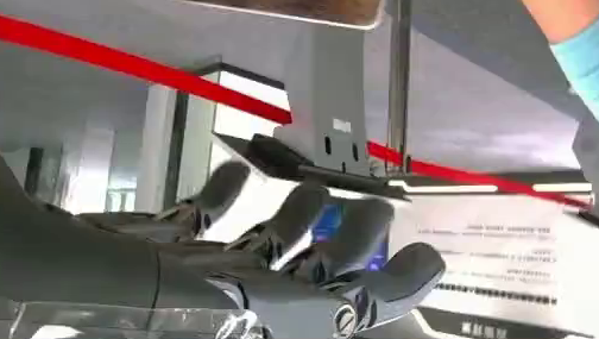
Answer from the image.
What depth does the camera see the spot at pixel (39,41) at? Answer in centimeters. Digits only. 100.5
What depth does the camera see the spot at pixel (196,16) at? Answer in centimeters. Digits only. 286.1
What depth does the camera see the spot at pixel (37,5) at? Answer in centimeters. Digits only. 284.9
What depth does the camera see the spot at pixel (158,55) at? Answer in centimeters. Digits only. 355.9
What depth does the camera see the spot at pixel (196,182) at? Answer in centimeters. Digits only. 363.4
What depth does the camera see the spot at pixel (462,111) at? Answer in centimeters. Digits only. 432.6
